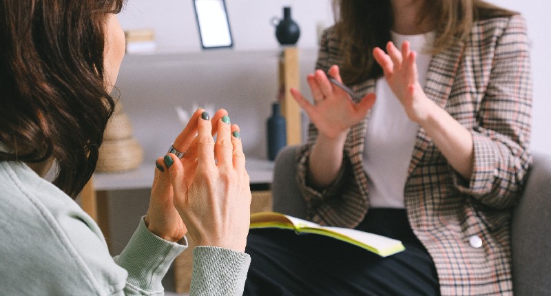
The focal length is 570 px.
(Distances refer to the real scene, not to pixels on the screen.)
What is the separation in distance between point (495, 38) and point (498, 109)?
17 cm

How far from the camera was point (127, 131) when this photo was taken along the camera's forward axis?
2.22m

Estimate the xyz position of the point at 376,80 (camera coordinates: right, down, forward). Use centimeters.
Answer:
(26, -17, 145)

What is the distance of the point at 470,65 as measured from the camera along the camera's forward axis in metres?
1.32

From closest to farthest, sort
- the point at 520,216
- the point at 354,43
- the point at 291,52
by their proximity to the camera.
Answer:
the point at 520,216
the point at 354,43
the point at 291,52

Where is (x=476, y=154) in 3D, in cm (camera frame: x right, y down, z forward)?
(43, 1, 121)

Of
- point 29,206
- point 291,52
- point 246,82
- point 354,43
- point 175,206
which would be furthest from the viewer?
point 246,82

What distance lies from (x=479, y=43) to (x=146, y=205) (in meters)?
1.72

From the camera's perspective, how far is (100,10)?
65 cm

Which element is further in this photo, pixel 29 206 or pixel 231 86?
pixel 231 86

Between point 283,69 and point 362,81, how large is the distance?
888 millimetres

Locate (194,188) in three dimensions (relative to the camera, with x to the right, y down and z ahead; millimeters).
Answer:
(-101, 51, 712)

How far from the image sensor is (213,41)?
2236mm

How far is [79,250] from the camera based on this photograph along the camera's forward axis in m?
0.54

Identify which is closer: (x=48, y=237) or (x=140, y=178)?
(x=48, y=237)

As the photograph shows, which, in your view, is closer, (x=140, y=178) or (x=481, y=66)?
(x=481, y=66)

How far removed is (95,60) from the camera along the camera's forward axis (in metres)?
0.66

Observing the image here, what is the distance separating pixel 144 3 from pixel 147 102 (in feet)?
1.37

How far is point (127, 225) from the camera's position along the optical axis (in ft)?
8.39

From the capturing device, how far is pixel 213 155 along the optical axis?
72 cm

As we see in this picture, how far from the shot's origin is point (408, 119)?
137 centimetres

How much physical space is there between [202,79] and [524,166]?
5.02 ft

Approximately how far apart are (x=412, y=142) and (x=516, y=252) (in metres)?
0.33
